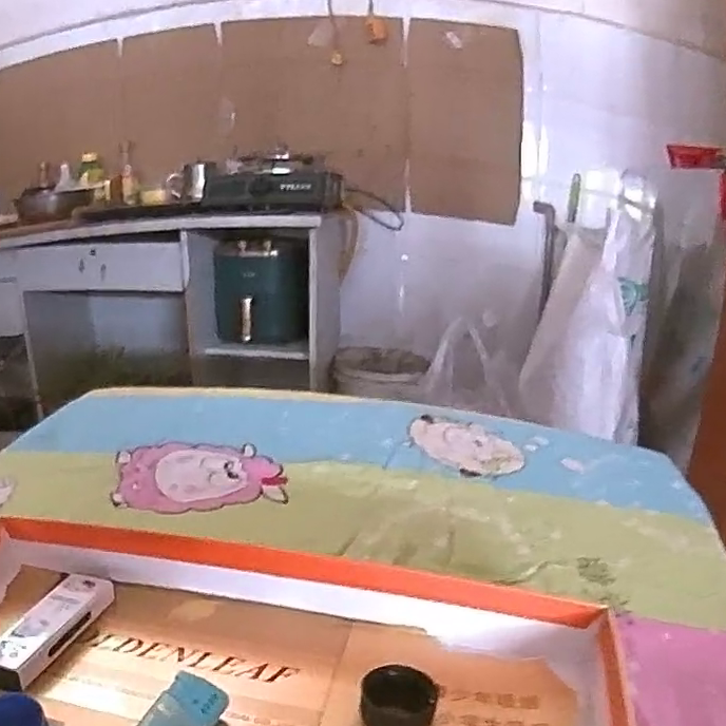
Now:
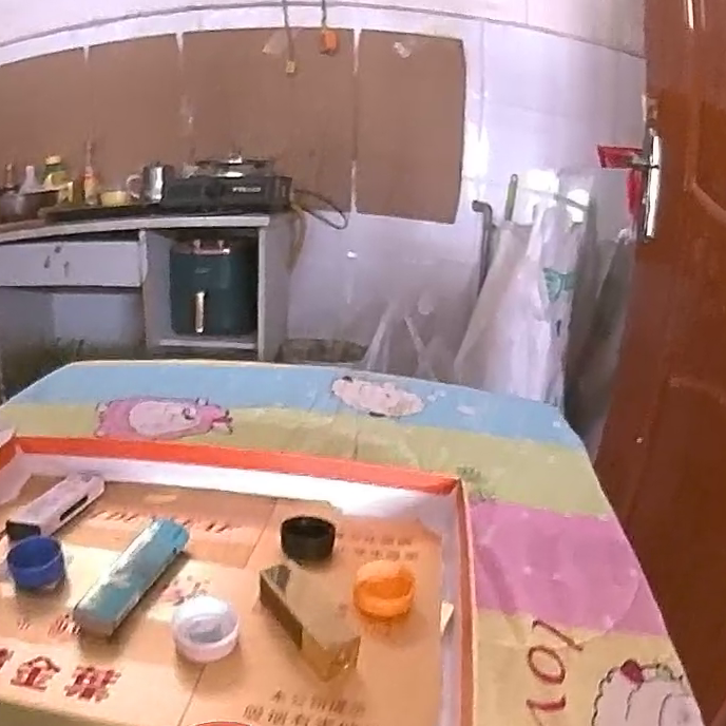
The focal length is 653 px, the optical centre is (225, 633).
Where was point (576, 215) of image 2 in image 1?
[643, 219]
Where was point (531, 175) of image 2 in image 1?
[594, 175]
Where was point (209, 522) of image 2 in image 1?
[257, 664]
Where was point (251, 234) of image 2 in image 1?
[301, 236]
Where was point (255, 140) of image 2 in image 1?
[301, 136]
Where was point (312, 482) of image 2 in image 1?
[401, 603]
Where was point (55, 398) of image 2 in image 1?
[67, 442]
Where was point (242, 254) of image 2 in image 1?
[291, 257]
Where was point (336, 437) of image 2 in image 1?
[421, 511]
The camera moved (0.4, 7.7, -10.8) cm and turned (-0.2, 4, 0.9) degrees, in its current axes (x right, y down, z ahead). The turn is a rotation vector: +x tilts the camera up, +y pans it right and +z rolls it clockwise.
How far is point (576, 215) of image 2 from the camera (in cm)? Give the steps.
Same point in image 1: (643, 219)
Lens distortion: too large to triangulate
Depth ≈ 151.8 cm
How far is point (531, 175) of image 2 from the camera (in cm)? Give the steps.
Same point in image 1: (594, 175)
Lens distortion: too large to triangulate
Depth ≈ 151.1 cm
